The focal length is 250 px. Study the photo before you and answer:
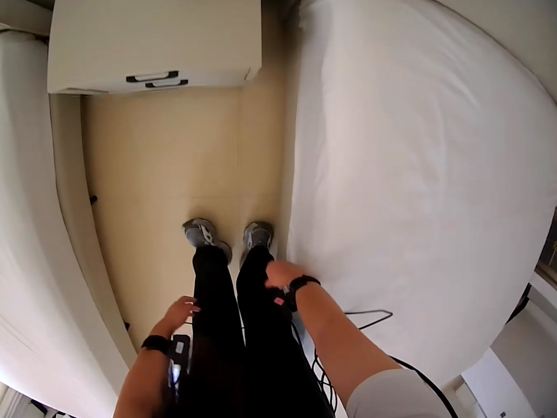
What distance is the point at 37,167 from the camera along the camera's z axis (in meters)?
0.458

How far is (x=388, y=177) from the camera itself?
490mm

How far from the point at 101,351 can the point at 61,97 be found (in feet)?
2.976

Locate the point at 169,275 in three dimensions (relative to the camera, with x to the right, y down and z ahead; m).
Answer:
(-0.488, 0.311, 1.051)

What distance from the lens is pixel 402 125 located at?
1.474ft

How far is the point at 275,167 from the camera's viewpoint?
1.004m

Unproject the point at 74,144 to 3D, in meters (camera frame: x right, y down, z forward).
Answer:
(-0.661, -0.211, 0.610)

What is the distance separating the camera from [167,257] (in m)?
1.040

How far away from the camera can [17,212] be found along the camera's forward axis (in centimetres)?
40.8

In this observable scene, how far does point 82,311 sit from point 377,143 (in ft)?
3.221

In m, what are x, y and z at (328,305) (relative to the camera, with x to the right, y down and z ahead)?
(0.092, 0.168, 0.420)

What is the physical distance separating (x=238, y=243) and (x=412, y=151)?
773 millimetres

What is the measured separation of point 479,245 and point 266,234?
0.795 metres

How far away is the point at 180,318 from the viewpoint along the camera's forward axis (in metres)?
0.492

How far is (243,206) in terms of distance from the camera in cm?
102.2

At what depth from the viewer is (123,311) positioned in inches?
44.05

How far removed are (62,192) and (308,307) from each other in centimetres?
79.6
